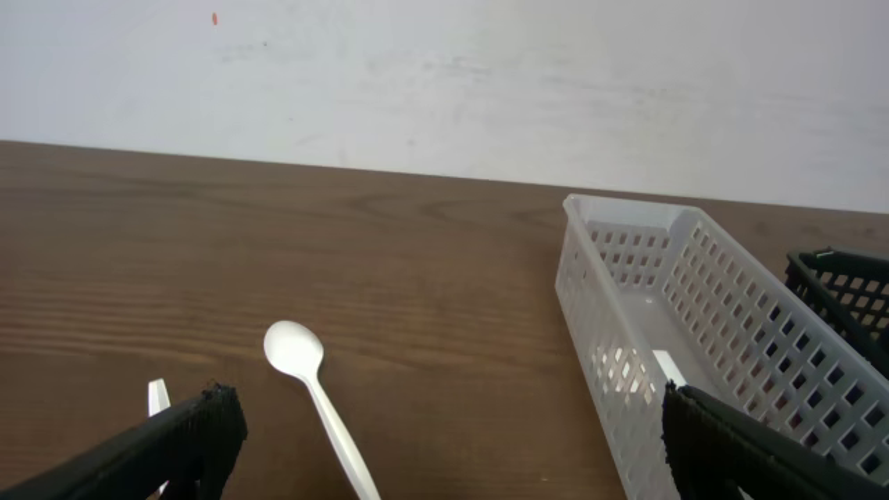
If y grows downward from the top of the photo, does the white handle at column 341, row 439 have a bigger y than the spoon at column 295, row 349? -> Yes
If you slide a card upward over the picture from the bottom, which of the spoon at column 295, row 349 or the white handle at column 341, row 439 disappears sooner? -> The white handle
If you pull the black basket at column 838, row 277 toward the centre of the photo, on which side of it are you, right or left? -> Left
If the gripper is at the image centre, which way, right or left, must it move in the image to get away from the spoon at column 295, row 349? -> Right
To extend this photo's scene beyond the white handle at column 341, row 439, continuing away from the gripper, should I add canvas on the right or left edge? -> Left
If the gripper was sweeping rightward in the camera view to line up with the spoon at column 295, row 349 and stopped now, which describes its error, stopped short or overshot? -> Overshot
